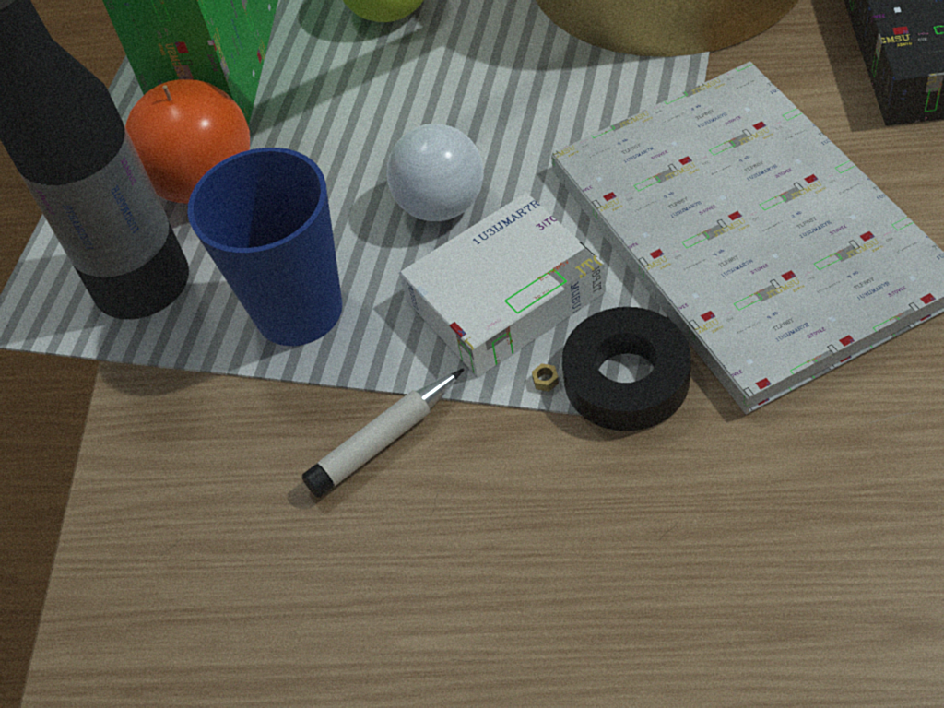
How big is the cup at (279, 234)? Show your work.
Physical span ≈ 11.0 cm
Endpoints: (229, 157), (337, 322)
Apparent span = √((337 − 229)² + (322 − 157)²) = 197 px
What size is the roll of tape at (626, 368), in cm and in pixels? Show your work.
Physical span ≈ 6.5 cm
Endpoints: (563, 374), (689, 363)
Apparent span = √((689 − 563)² + (374 − 363)²) = 126 px
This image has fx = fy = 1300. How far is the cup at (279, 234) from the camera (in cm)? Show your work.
Distance from the camera = focal length × physical span / apparent span = 1300 × 11.0 / 197 = 72.6 cm
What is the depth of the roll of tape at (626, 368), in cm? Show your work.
Distance from the camera = focal length × physical span / apparent span = 1300 × 6.5 / 126 = 67.1 cm
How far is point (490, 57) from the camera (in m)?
0.856
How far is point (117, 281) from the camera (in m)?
0.732
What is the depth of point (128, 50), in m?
0.786
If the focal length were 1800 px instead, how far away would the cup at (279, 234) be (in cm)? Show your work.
Distance from the camera = focal length × physical span / apparent span = 1800 × 11.0 / 197 = 100.5 cm
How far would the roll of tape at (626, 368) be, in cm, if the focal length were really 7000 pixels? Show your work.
Distance from the camera = focal length × physical span / apparent span = 7000 × 6.5 / 126 = 361.1 cm
